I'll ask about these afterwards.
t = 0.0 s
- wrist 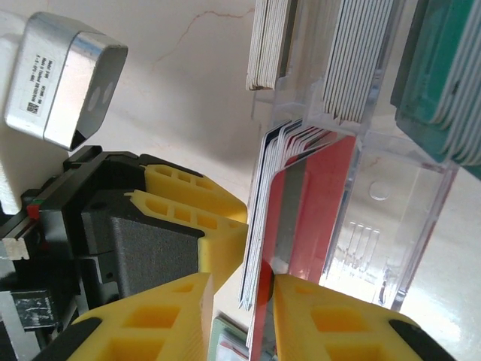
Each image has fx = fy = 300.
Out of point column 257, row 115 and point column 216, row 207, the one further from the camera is point column 257, row 115.
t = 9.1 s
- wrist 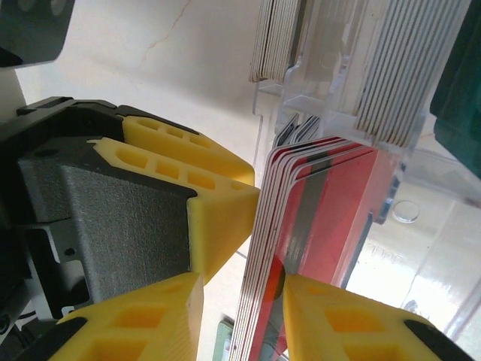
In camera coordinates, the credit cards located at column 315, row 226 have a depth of 9 centimeters.
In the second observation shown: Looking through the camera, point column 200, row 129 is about 21 centimeters away.
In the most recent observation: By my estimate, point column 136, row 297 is 7 centimeters from the camera.
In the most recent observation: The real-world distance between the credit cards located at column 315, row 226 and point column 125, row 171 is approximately 6 centimeters.
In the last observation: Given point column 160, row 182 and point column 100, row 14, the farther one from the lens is point column 100, row 14.
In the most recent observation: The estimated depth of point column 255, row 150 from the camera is 19 centimeters.
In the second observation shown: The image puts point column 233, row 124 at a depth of 20 centimeters.
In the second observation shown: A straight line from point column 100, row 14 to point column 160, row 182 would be 23 centimeters long.
